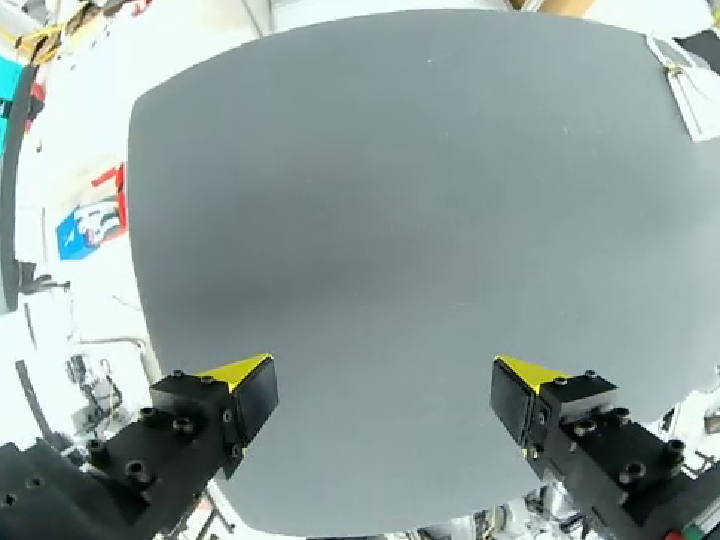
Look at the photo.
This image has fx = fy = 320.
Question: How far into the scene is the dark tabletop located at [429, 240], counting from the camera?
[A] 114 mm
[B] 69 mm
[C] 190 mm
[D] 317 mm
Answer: [D] 317 mm

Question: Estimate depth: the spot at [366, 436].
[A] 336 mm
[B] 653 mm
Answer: [A] 336 mm

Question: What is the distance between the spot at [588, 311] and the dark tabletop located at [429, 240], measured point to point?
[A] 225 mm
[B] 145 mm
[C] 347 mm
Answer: [A] 225 mm

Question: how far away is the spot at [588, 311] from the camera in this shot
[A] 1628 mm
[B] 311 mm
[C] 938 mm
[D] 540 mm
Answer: [B] 311 mm

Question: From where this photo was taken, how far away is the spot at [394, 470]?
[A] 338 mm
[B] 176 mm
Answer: [A] 338 mm

